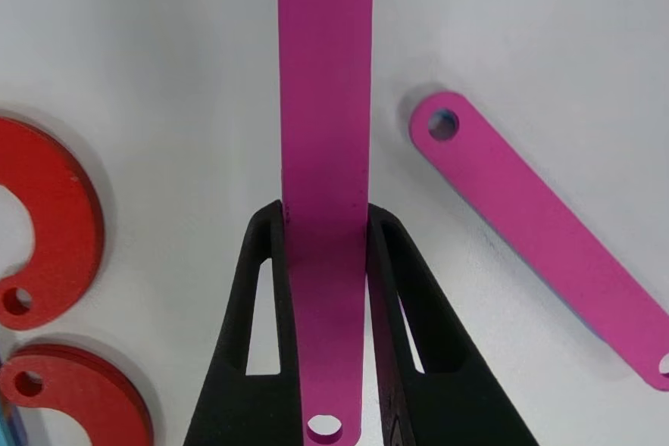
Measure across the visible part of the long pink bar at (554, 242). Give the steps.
True size ≈ 2.0 cm
Endpoints: (530, 266), (579, 220)
Size in the image = sqrt((579 - 530)^2 + (266 - 220)^2) = 67 px
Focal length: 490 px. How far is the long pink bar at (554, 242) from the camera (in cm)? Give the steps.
Distance from the camera = focal length * true size / size in the image = 490 * 2.0 / 67 = 14.6 cm
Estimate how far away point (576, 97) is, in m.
0.15
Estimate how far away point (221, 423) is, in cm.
7.3
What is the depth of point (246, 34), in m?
0.15
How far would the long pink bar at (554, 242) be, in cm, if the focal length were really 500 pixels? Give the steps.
Distance from the camera = focal length * true size / size in the image = 500 * 2.0 / 67 = 14.9 cm
